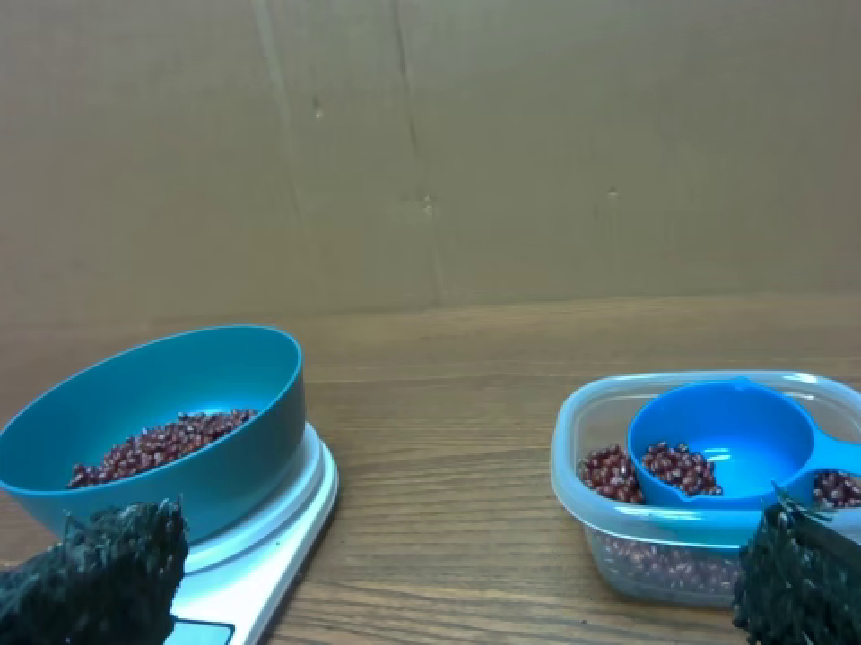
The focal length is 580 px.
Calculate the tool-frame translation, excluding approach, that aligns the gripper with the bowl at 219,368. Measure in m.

0.181m left, then 0.131m down

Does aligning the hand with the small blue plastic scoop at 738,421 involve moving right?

Yes

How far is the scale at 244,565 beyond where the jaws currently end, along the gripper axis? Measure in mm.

About 157mm

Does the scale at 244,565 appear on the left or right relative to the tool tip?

Left

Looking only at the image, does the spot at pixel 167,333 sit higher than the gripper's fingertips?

Yes

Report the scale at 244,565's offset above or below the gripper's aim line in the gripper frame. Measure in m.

0.180m down

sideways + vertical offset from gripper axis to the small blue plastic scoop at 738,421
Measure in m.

0.144m right, then 0.112m down

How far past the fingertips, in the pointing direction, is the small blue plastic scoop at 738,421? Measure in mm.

About 196mm

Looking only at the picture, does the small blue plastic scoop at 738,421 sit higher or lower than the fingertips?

Higher

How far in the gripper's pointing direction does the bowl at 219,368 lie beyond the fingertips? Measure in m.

About 0.287m

